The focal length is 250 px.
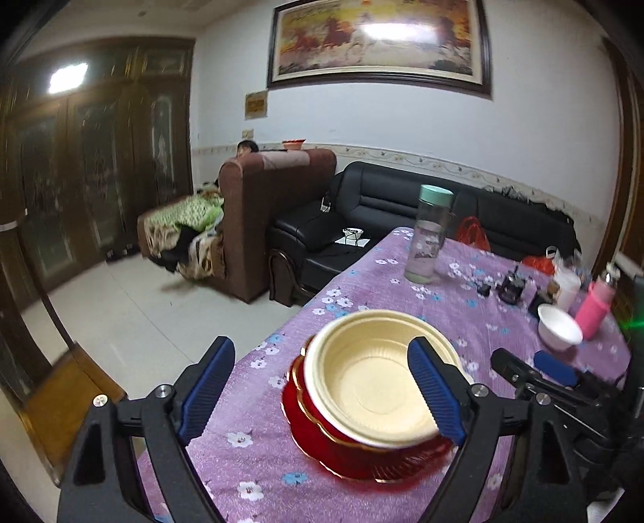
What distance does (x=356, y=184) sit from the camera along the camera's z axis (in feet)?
5.348

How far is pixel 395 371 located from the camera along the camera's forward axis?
24.8 cm

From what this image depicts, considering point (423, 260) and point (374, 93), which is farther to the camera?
point (374, 93)

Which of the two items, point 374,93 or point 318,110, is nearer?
point 374,93

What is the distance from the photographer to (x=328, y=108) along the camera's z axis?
170.0cm

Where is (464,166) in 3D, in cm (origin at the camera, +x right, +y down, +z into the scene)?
(100.0, -73.5, 141.3)

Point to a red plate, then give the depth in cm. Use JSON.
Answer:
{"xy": [362, 463], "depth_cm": 16.4}

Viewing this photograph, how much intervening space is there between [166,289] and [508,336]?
6.670 ft

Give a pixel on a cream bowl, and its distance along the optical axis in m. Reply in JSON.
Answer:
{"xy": [370, 386], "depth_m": 0.233}

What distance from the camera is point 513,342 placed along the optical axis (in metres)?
0.347

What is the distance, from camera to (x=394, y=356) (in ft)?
0.855

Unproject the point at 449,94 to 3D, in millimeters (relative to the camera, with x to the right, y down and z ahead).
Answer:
(889, -1231, 1221)

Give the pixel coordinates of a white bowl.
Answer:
(560, 326)

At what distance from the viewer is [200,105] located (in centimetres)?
228.8

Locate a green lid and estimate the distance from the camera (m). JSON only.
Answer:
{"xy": [436, 196], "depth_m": 0.421}

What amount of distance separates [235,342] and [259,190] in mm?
857

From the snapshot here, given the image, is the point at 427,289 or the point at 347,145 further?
the point at 347,145

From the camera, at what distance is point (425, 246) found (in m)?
0.473

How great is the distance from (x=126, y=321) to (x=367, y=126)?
2282 millimetres

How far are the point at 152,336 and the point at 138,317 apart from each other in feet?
0.910

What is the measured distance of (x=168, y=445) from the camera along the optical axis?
0.155 feet
